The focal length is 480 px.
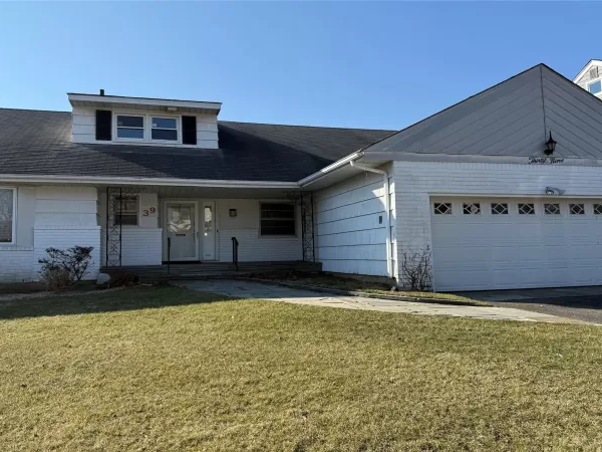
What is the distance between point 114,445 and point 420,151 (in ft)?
28.9

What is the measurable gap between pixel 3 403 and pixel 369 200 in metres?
8.90

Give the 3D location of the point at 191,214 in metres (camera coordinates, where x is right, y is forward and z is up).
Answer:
(-3.56, 15.50, 0.38)

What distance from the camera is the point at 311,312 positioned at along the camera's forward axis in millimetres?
6956

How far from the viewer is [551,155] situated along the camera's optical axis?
37.3 feet

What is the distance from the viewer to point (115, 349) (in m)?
5.26

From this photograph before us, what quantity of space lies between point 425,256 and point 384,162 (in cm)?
224

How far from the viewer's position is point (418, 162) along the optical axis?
10403mm

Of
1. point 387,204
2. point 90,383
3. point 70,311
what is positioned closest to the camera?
point 90,383

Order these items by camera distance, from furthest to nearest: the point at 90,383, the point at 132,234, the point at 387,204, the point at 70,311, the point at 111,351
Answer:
the point at 132,234 → the point at 387,204 → the point at 70,311 → the point at 111,351 → the point at 90,383

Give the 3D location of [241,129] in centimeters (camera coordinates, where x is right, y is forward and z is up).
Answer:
(-225, 1804, 366)

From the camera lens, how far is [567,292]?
10.2 meters

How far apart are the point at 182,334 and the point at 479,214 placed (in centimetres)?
781

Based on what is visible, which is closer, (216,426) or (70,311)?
(216,426)

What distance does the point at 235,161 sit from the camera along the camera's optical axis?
48.2 feet

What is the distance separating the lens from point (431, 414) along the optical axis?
3544 millimetres

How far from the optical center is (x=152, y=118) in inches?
603

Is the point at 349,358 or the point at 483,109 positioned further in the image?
the point at 483,109

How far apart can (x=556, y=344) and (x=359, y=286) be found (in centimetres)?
551

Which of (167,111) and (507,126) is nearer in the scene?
(507,126)

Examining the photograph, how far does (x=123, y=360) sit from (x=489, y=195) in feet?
28.9

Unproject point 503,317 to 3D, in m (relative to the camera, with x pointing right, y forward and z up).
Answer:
(2.96, 6.93, -1.34)

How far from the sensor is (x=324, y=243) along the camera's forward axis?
1466cm
